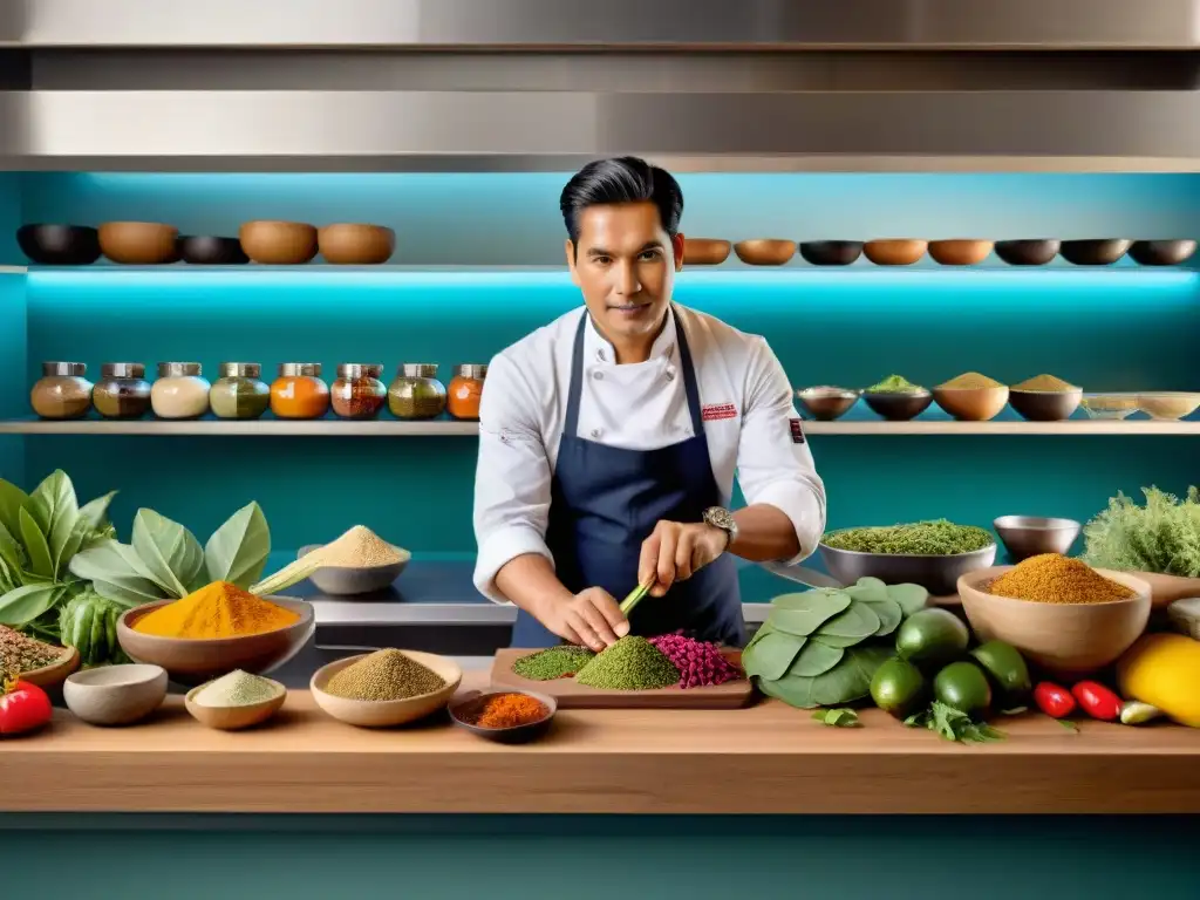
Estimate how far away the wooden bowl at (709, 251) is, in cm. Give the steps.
Edge pixels: (683, 251), (730, 251)
Real span ≈ 15.3 cm
Span in the image = 730 - 683 = 47 px
Focal length ≈ 1080 px
Depth = focal length × real span / span in the image = 1080 × 15.3 / 47 = 351.6 cm
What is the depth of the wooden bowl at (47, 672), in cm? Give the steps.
Edge pixels: (25, 681), (76, 648)
Real span ≈ 8.8 cm
Span in the image = √((76 - 25)² + (681 - 648)²) = 61 px
Depth = focal length × real span / span in the image = 1080 × 8.8 / 61 = 155.8 cm
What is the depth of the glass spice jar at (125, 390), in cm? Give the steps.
Edge pixels: (92, 390), (151, 390)
Real span ≈ 18.8 cm
Span in the image = 151 - 92 = 59 px
Depth = focal length × real span / span in the image = 1080 × 18.8 / 59 = 344.1 cm
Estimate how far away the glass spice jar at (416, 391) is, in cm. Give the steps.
Edge pixels: (387, 392), (446, 392)
Real span ≈ 19.2 cm
Span in the image = 446 - 387 = 59 px
Depth = focal length × real span / span in the image = 1080 × 19.2 / 59 = 351.5 cm
